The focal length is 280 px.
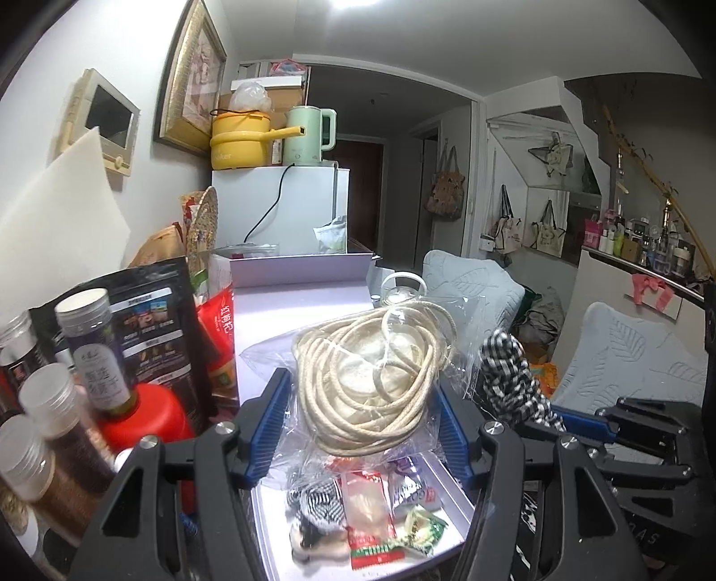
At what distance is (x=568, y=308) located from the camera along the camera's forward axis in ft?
5.376

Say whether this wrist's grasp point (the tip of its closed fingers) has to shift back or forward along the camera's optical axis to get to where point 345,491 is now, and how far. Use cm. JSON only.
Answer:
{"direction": "forward", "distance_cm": 12.1}

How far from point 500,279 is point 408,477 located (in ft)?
1.834

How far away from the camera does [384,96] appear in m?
1.832

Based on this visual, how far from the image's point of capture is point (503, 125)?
1.623 meters

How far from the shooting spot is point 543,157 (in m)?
1.791

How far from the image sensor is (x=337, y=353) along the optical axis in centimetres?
10.6

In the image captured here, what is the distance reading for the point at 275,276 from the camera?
16.38 inches

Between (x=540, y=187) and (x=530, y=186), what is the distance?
15.2 cm

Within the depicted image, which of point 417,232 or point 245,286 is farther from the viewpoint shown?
point 417,232

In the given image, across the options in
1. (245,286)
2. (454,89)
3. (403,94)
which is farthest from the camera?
(403,94)

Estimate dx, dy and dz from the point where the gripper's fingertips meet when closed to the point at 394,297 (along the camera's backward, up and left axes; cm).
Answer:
(-41.2, 4.3, -7.4)

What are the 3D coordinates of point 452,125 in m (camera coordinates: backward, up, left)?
(-1.915, 1.530, -0.832)

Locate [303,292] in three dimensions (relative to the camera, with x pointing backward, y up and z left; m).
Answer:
(-0.433, 0.014, 0.084)

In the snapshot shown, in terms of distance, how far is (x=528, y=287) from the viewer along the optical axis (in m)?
2.069

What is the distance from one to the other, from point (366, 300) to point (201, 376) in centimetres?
28.5

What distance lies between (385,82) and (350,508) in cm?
224.0

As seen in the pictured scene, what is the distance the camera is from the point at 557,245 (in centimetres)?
203.8

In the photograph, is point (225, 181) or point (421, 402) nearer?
point (421, 402)

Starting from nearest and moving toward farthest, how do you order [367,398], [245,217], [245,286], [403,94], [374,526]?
[367,398], [374,526], [245,286], [245,217], [403,94]

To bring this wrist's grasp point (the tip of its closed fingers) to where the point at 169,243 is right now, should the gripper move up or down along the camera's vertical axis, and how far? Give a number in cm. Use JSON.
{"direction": "up", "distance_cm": 10.8}

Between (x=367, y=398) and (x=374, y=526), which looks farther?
(x=374, y=526)

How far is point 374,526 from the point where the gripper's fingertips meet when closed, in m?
0.241

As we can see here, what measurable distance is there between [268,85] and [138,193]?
78.1 cm

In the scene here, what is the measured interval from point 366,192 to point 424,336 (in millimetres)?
3938

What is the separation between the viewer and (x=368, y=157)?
3544 millimetres

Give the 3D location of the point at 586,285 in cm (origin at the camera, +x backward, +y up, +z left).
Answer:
(-126.7, 10.3, -143.4)
